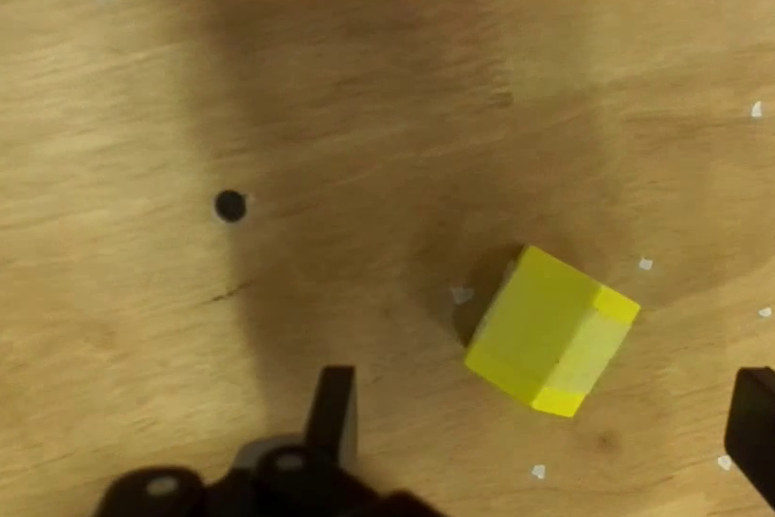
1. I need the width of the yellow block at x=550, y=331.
3.8 centimetres
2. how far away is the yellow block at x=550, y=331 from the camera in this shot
19.9 centimetres
